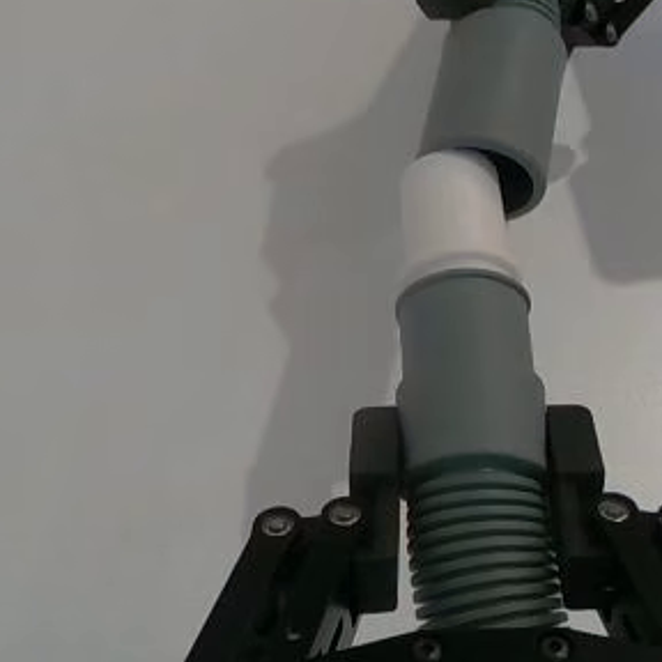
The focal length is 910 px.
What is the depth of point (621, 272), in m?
0.282
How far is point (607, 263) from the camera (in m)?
0.283
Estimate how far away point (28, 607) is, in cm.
22.5
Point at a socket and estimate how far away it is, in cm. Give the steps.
Pixel: (504, 104)
Edges: (442, 52), (562, 82)
Size in the image = √((562 − 442)² + (82 − 52)²) = 124 px
True size ≈ 2.9 cm
Depth = focal length × true size ÷ size in the image = 910 × 2.9 ÷ 124 = 21.3 cm
